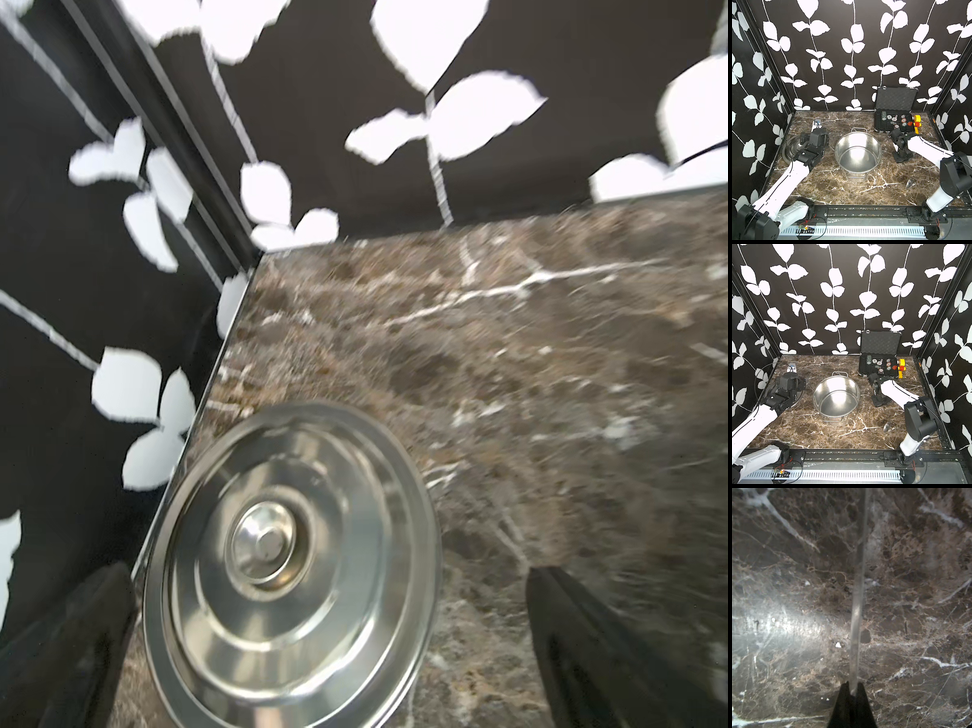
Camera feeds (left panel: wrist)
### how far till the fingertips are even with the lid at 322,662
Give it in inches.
4.0

